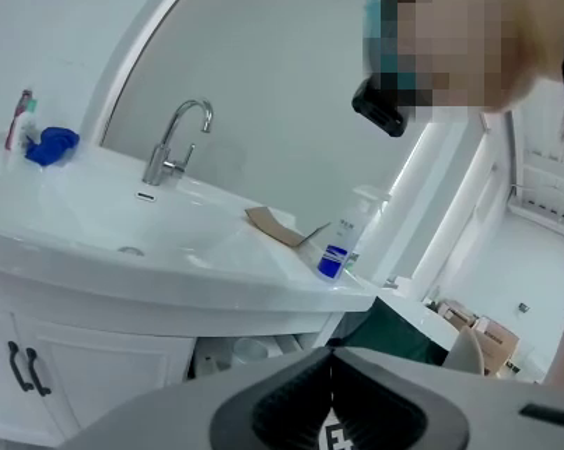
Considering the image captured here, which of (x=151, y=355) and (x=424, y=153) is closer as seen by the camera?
(x=151, y=355)

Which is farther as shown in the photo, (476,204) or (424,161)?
(476,204)

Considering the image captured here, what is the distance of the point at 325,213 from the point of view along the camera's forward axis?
3.956 feet

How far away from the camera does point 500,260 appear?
2516 millimetres

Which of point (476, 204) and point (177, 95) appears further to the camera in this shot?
point (476, 204)

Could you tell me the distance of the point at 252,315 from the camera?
1.174 feet

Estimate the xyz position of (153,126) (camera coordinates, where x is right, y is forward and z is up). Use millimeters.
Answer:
(-471, 709, 355)

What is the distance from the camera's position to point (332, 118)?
0.979 metres

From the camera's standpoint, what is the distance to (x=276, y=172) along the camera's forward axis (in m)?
0.985

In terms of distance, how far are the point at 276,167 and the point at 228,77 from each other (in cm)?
41.9

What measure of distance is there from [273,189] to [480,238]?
331.0 cm

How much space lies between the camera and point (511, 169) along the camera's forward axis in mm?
2032

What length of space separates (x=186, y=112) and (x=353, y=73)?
792 millimetres

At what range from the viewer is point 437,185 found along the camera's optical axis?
1328mm

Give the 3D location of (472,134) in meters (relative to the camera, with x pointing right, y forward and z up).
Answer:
(1.917, 1.586, 1.032)

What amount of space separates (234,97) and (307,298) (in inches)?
31.22

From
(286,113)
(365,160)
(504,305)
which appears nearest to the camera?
(286,113)

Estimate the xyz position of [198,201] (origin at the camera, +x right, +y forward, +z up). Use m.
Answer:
(-0.252, 0.639, 0.071)

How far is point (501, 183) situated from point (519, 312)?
7.914ft

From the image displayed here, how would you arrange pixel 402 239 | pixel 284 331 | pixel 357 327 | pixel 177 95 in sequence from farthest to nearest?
pixel 402 239 > pixel 357 327 > pixel 177 95 > pixel 284 331

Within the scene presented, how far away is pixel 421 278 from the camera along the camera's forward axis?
79.36 inches

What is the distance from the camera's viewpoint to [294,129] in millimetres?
931

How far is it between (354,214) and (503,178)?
136.27 inches
